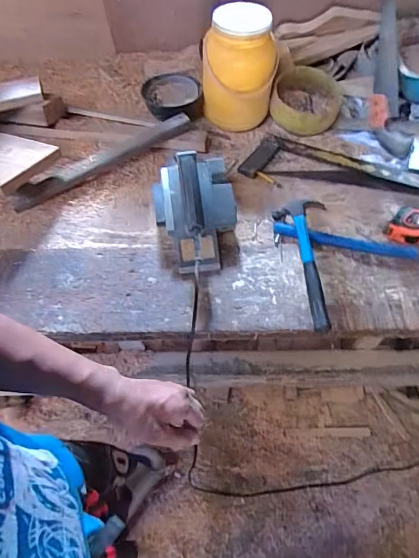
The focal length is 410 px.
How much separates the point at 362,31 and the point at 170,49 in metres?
0.508

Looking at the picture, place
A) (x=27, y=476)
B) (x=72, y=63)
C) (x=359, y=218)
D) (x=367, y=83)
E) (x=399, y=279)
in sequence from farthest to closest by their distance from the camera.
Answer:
1. (x=72, y=63)
2. (x=367, y=83)
3. (x=359, y=218)
4. (x=399, y=279)
5. (x=27, y=476)

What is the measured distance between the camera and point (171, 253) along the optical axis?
0.795 meters

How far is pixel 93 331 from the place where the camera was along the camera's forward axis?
2.364ft

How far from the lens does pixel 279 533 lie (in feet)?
3.971

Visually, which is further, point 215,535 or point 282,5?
point 215,535

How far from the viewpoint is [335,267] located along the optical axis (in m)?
0.769

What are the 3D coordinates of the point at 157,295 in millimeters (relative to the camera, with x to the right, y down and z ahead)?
(-96, 30, 754)

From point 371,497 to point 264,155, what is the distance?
3.458ft

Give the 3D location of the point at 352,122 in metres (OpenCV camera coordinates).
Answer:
(0.348, -0.381, 0.998)

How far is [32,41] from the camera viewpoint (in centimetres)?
113.3

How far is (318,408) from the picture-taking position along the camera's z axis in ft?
4.434

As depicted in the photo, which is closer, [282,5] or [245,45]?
[245,45]

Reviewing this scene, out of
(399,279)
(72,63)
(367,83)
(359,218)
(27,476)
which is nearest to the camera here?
(27,476)

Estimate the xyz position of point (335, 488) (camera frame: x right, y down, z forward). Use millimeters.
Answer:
(387, 642, 1261)

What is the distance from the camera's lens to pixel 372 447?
1.307 meters

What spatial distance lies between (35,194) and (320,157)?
0.638m

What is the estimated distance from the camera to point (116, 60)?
116.5cm

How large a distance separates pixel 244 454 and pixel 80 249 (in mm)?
885

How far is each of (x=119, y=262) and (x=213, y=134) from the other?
421 millimetres

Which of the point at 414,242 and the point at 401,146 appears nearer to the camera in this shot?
the point at 414,242

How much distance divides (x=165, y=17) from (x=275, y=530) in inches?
57.15

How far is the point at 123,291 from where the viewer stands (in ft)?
2.495
